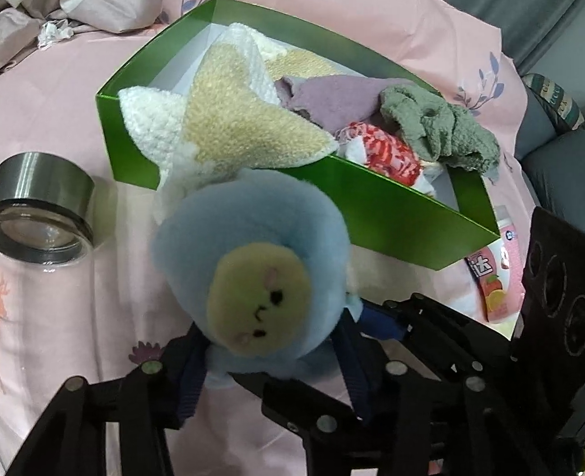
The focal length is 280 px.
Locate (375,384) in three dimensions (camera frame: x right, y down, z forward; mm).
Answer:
(25, 43, 71)

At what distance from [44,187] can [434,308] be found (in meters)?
0.209

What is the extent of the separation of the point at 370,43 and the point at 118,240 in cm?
47.9

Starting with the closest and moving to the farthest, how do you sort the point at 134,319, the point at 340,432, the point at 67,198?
the point at 340,432 → the point at 67,198 → the point at 134,319

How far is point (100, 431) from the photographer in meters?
0.051

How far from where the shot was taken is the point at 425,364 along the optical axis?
0.123 meters

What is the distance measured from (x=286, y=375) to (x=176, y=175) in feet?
0.281

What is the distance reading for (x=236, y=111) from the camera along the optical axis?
9.6cm

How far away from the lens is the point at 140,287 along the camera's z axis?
133mm

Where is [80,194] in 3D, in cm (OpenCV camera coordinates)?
(-9.7, -2.1, 9.9)

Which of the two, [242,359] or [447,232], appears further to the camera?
[447,232]

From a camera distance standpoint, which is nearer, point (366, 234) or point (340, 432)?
point (340, 432)

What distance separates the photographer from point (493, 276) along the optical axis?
0.210 meters

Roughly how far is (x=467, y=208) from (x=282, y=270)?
20.1 cm

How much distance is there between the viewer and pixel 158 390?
6.7cm

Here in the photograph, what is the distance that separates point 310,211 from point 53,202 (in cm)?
10.5

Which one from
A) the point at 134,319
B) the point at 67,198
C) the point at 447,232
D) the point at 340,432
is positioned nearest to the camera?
the point at 340,432

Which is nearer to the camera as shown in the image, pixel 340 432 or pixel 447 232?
pixel 340 432

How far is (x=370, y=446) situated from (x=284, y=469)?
0.297ft

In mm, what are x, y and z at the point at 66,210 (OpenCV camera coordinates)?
(-96, -13, 89)

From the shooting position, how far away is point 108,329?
11.5 centimetres

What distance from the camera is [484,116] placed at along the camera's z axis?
0.498 m

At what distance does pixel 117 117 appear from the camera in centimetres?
10.5
